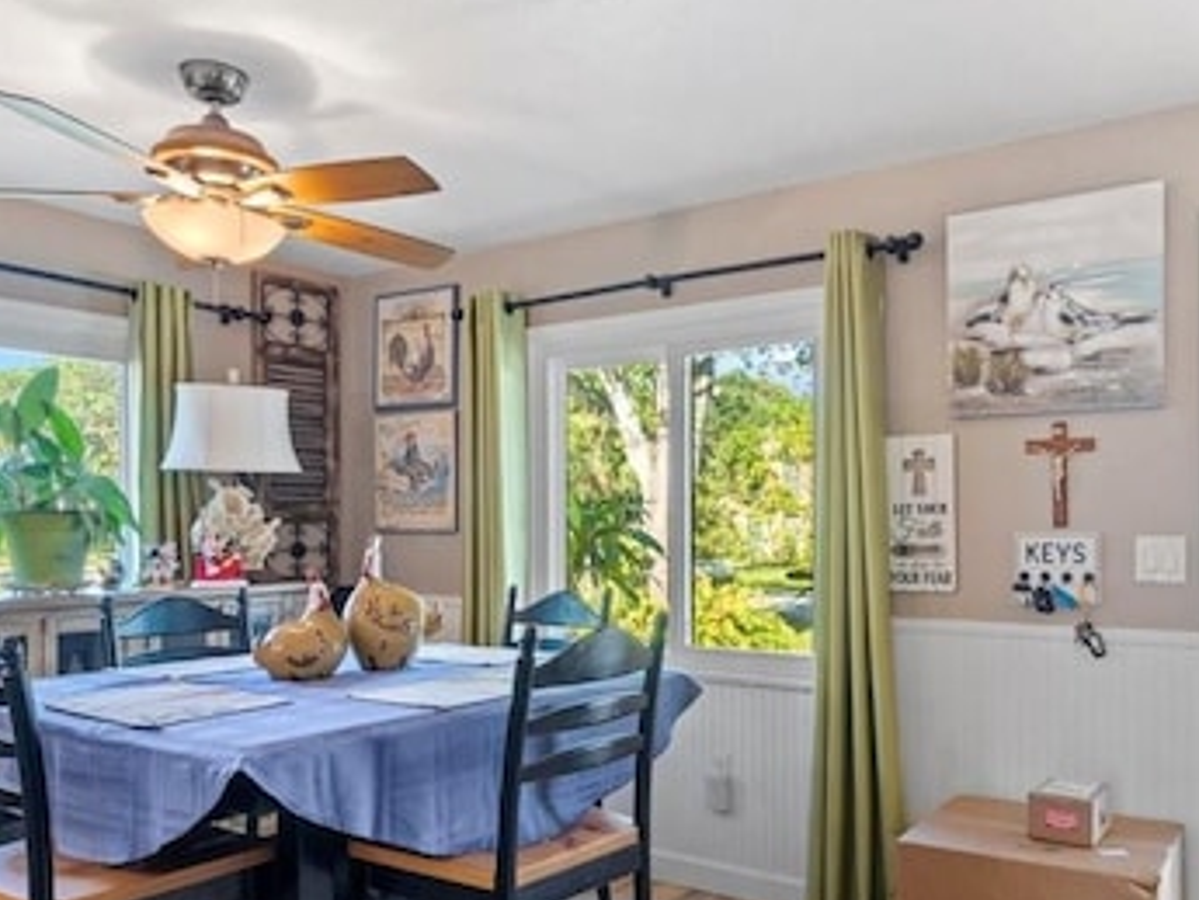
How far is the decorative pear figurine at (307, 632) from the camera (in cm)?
254.5
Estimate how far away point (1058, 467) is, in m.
3.076
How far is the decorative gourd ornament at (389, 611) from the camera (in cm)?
271.3
